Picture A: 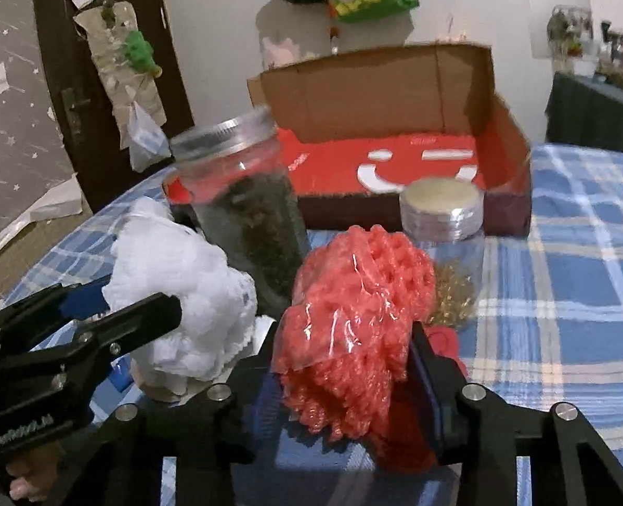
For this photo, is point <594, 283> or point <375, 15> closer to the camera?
Point <594, 283>, it seems.
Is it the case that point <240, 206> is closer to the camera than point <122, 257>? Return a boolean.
false
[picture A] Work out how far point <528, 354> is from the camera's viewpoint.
About 5.2 inches.
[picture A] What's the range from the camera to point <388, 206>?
Roughly 9.1 inches.
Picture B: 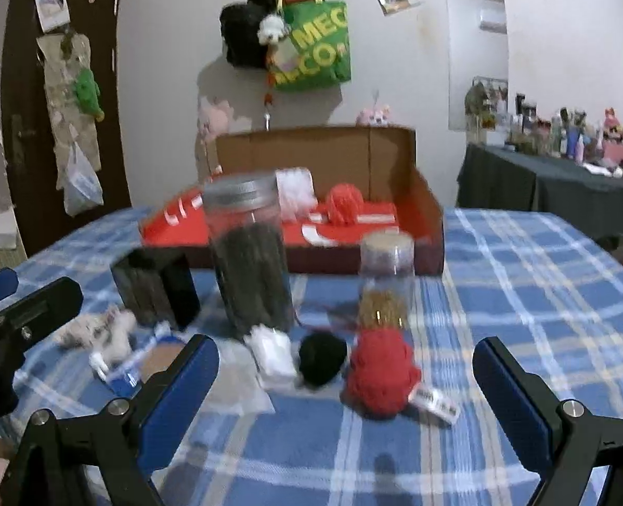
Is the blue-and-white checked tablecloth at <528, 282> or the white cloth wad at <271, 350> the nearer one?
The white cloth wad is closest.
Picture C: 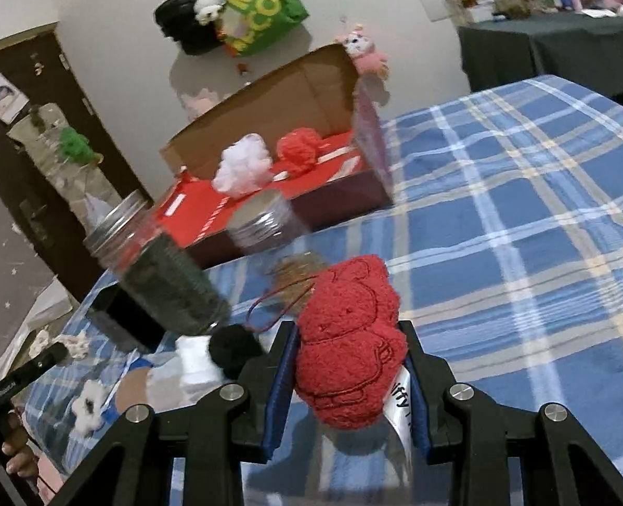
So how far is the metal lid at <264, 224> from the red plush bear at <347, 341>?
It comes to 3.9 inches.
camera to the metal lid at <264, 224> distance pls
Maybe 7.0 inches.
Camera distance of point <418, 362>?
Looks like 3.5 inches.
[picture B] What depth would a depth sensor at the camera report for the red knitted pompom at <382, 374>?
Around 6.9 inches.
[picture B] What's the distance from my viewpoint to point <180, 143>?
I'd estimate 59.6 inches.
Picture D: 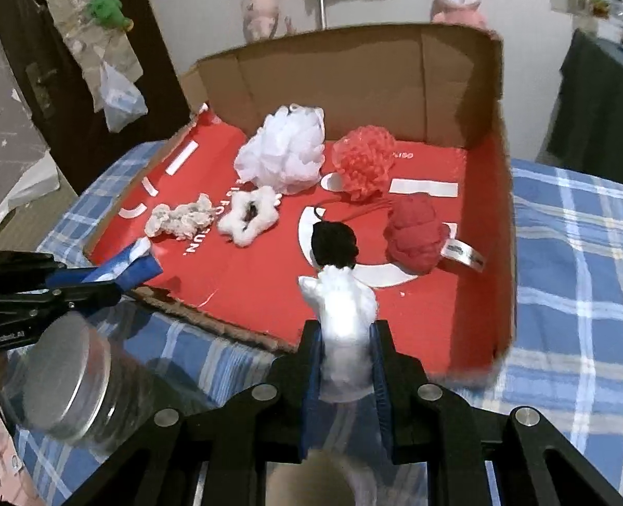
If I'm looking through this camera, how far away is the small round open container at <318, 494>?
Estimated at 3.6 inches.
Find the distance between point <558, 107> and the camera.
Maybe 33.7 inches.
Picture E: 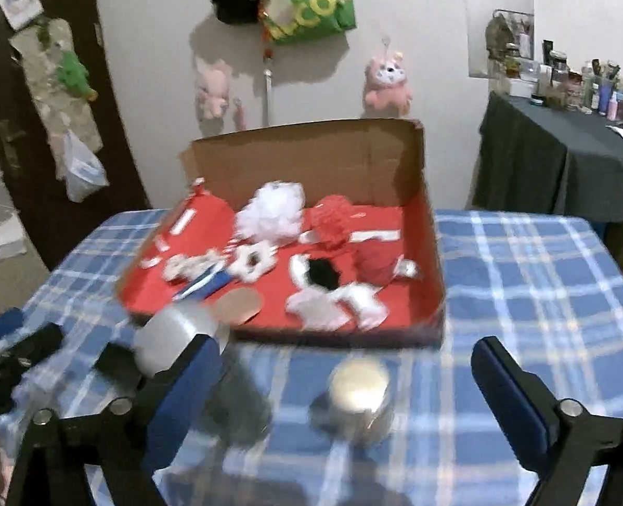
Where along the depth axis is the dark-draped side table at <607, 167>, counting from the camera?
The camera is 19.9 inches from the dark-draped side table at <607, 167>.
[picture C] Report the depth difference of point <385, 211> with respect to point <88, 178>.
Estimated -42.2 inches.
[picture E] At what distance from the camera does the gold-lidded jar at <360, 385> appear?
7.3 inches.
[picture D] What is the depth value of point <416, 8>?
Its depth is about 33.1 inches.
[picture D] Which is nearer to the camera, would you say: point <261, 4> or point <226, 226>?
Point <226, 226>.
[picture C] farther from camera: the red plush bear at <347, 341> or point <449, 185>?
The farther one is point <449, 185>.
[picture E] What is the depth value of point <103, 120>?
The depth is 51.8 inches.
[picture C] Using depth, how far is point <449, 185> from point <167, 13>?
That's roughly 50.4 inches.
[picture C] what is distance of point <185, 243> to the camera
Somewhere near 17.8 inches.
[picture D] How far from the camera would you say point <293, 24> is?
About 41.5 inches from the camera.
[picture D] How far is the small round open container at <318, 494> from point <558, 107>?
My estimate is 53.7 inches.
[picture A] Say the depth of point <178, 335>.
5.2 inches or so.
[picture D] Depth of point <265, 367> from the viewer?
Its depth is about 8.1 inches.
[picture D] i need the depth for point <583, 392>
It's 5.2 inches away.
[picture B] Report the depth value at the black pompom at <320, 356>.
Around 7.8 inches.
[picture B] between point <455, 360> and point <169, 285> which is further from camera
That would be point <169, 285>.
